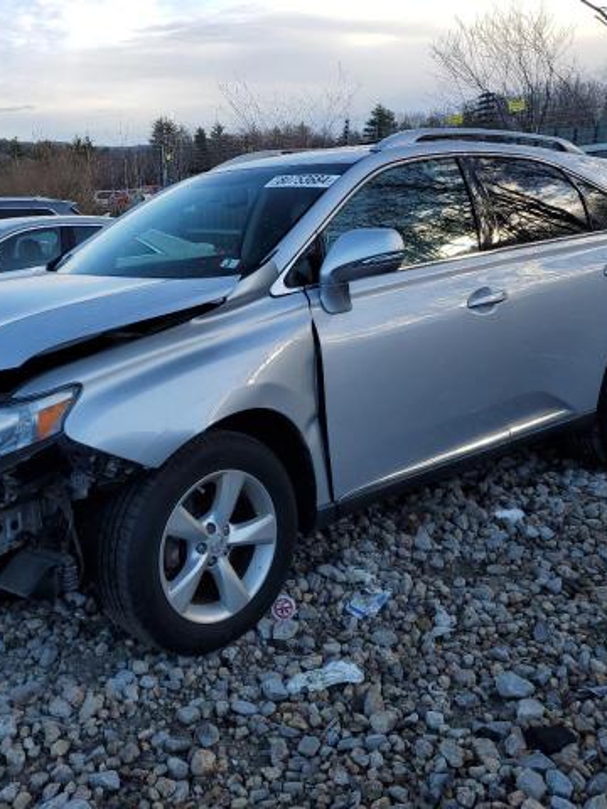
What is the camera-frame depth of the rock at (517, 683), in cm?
280.7
